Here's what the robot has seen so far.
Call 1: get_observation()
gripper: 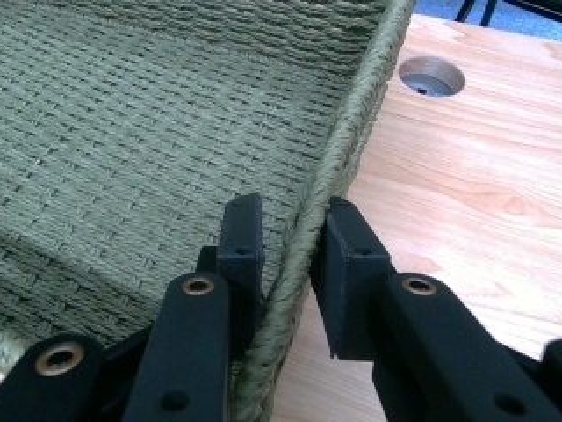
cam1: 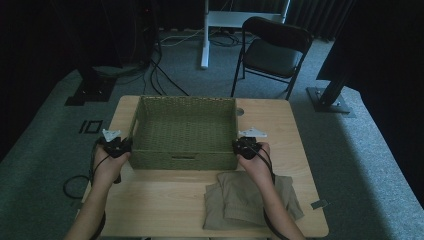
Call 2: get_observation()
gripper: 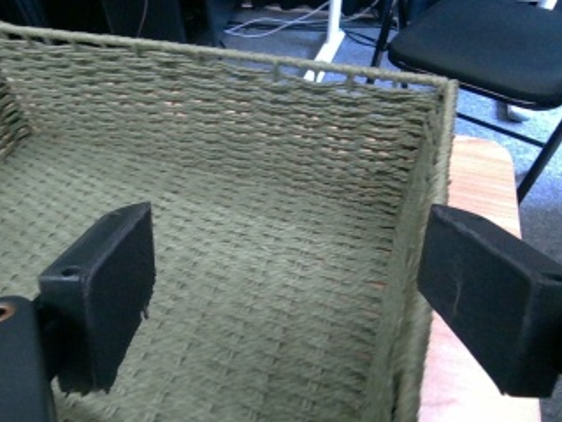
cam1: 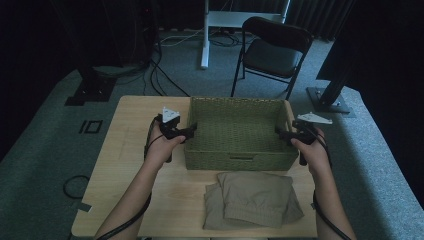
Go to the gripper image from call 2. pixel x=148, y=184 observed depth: 332 mm
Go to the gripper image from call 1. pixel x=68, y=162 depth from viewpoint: 233 mm
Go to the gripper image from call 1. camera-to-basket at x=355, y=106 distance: 143 mm
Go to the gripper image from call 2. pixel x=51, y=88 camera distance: 322 mm
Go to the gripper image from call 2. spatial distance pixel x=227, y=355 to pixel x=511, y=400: 162 mm
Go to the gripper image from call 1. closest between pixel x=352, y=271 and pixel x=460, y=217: pixel x=352, y=271
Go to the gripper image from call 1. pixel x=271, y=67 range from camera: 289 mm
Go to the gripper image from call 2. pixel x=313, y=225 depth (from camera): 301 mm
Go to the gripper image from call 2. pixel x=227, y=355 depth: 235 mm
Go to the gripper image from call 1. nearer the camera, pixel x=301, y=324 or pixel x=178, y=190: pixel x=301, y=324
